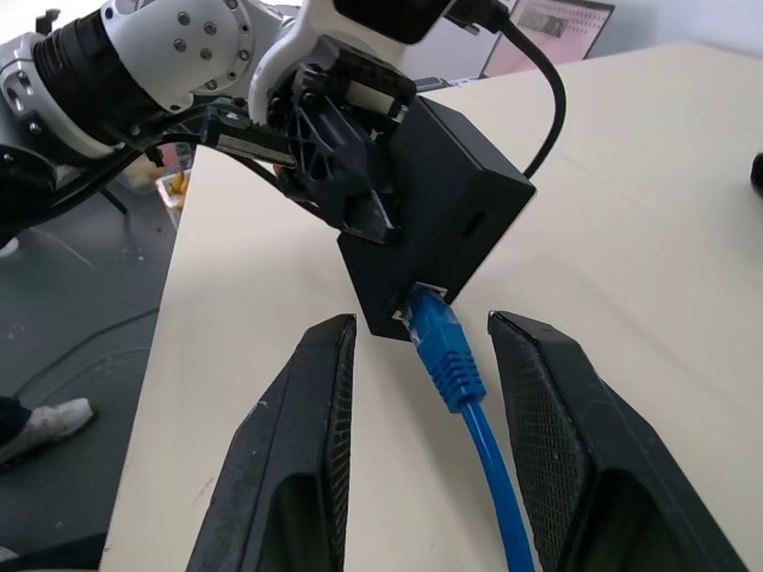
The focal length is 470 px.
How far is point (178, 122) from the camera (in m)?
0.242
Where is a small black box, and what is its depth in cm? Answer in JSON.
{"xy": [461, 193], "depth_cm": 10.7}
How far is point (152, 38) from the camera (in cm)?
20.3
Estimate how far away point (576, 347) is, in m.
0.078
